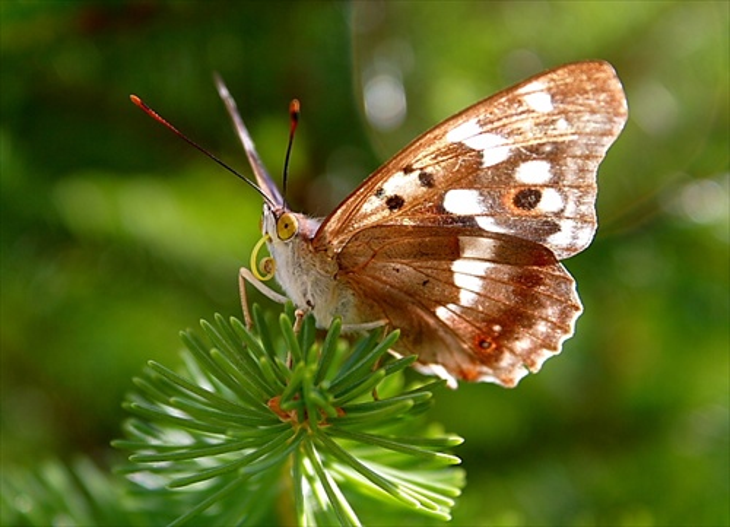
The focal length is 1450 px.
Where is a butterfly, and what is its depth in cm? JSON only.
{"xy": [459, 228], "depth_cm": 15.3}
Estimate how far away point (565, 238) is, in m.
0.154
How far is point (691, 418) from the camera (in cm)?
18.9
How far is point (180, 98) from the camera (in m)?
0.183
